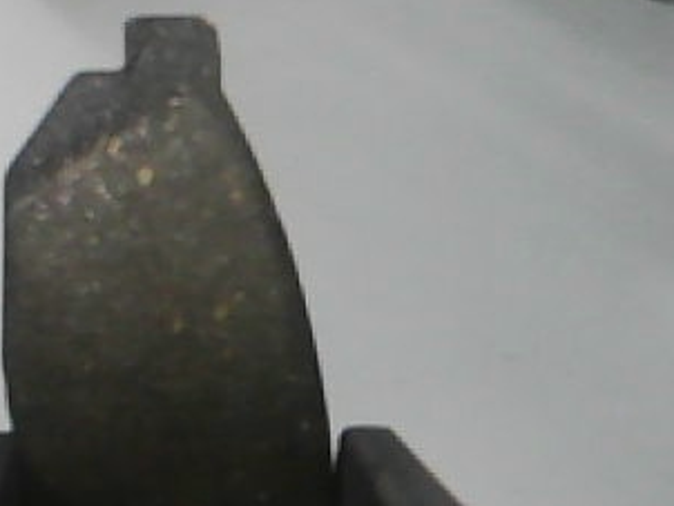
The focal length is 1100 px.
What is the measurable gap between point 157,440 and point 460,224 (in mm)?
1684

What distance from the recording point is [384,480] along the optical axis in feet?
0.358

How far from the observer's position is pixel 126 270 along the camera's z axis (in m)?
0.119

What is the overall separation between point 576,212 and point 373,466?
5.829 ft

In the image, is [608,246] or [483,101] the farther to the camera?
[483,101]

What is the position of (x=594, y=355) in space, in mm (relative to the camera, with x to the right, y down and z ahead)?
(350, 141, 1592)

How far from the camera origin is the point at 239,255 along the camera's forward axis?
12.1 cm

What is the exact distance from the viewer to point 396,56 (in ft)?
7.127

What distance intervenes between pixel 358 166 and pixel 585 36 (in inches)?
27.12

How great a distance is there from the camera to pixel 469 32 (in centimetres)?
228.0

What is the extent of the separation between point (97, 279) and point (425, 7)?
2291 mm

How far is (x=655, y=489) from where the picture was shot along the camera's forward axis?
1.423 m

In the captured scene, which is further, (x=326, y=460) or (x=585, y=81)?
(x=585, y=81)

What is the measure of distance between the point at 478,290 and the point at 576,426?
0.879 ft

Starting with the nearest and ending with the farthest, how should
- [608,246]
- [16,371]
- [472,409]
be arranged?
[16,371] < [472,409] < [608,246]

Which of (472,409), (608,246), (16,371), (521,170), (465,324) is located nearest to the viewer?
(16,371)

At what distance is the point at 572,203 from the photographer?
1862 mm

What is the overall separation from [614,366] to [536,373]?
0.368ft

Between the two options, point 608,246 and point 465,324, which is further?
point 608,246

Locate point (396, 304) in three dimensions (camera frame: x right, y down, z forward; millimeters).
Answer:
(84, 75, 1627)

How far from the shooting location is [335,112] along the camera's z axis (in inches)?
78.83

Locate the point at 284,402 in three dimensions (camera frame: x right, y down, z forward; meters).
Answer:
(-0.006, 0.016, 0.120)

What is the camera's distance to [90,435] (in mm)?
116
